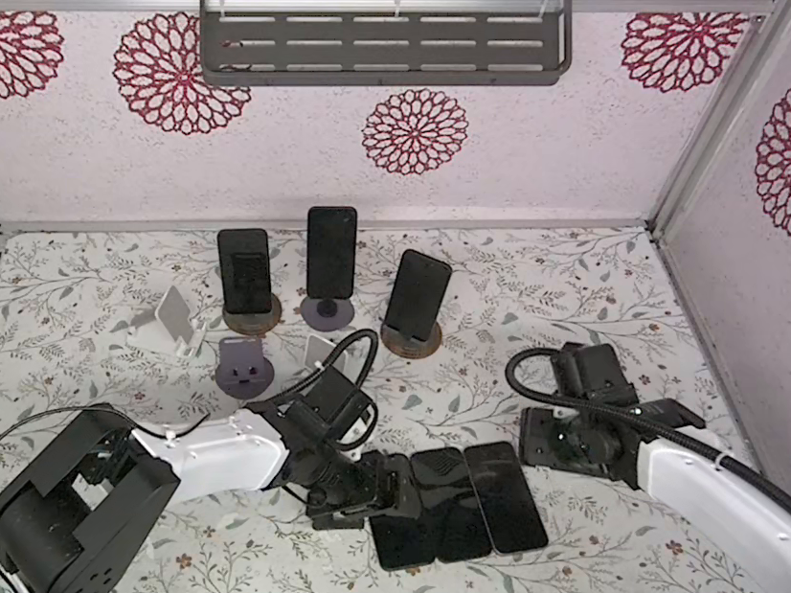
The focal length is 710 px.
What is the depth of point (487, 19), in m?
0.965
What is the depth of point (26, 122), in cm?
111.9
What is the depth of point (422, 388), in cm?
103.9
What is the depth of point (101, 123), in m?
1.118
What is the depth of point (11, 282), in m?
1.163
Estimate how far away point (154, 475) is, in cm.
49.9
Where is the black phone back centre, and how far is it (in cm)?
(332, 231), 101.5 cm
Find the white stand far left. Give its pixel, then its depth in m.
(173, 313), 1.034 m
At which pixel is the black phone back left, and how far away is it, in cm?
(244, 256), 112.9 cm
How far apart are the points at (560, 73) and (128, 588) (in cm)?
85.4
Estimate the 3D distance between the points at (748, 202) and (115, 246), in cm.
99.9
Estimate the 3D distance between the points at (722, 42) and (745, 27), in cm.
3.2
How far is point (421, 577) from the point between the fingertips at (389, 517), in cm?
7.9
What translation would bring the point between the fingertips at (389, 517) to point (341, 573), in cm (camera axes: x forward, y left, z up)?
-1.5, 6.0, -6.3
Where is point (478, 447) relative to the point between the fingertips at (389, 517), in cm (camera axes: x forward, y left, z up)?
9.4, -13.4, 6.6
